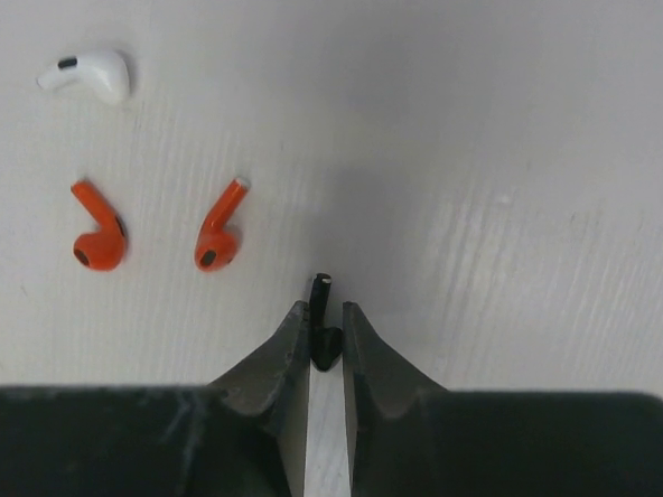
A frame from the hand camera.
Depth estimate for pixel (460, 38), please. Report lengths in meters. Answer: The depth is 0.132 m.
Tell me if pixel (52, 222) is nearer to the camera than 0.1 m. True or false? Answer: False.
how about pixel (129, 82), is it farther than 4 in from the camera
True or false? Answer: True.
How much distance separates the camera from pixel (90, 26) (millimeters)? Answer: It's roughly 143 mm from the lens.
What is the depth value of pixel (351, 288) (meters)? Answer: Approximately 0.150 m.
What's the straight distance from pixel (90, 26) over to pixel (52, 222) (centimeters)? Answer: Straight line: 6.8 cm.
